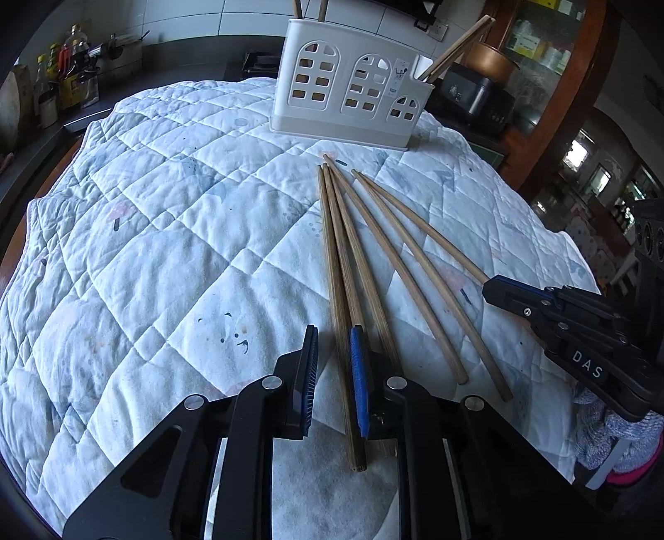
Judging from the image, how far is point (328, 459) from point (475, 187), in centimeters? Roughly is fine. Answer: 38
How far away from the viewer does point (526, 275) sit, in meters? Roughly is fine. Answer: 0.23
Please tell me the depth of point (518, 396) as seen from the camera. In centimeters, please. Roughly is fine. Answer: 13
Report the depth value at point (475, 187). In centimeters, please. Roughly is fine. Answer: 33
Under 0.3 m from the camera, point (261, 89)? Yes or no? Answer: no
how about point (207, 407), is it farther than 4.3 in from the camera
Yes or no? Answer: no
